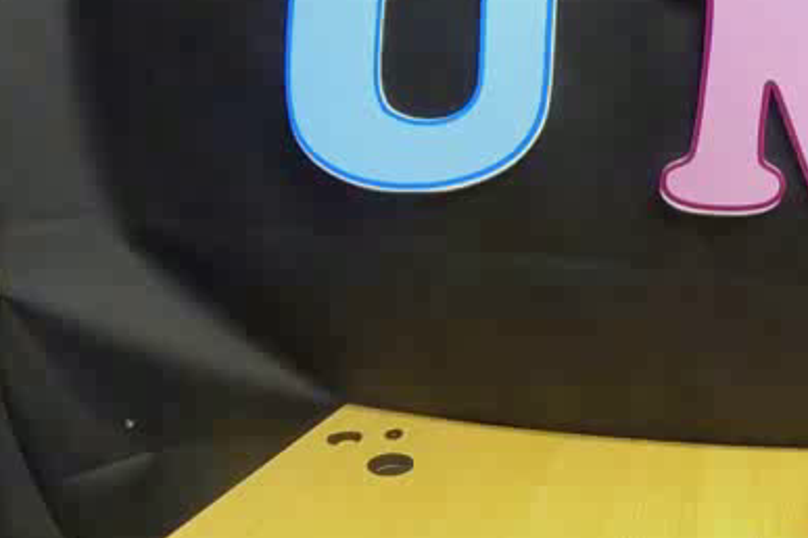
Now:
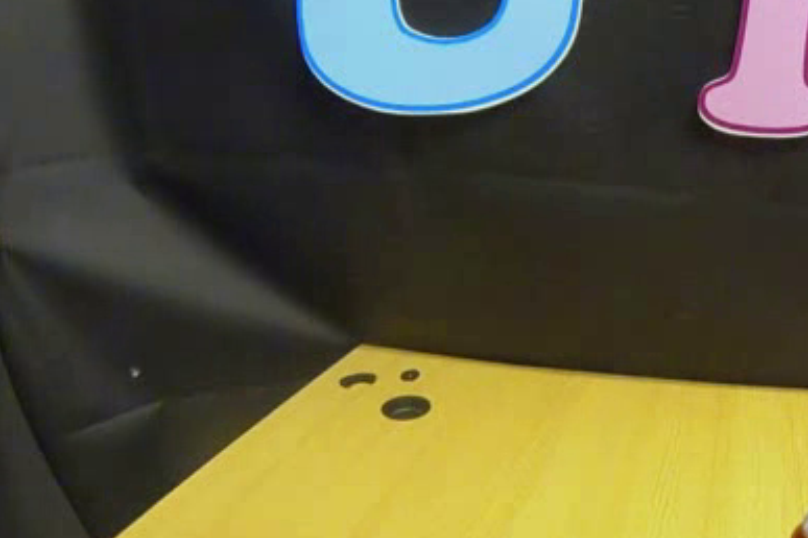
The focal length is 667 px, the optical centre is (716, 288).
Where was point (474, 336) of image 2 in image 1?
[455, 399]
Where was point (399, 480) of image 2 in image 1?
[385, 530]
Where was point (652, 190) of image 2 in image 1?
[618, 262]
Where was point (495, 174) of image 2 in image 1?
[472, 246]
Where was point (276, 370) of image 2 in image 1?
[266, 426]
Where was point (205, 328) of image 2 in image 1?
[197, 384]
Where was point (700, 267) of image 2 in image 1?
[664, 334]
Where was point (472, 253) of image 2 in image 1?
[451, 319]
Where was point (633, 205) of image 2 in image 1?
[601, 276]
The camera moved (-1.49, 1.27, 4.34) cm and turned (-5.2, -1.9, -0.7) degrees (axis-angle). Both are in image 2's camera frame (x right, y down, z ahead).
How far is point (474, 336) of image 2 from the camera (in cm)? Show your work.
In image 1: (455, 399)
Lens distortion: too large to triangulate
Estimated depth ≈ 69.1 cm
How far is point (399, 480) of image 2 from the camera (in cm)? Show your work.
In image 1: (385, 530)
Lens distortion: too large to triangulate
Estimated depth ≈ 50.9 cm
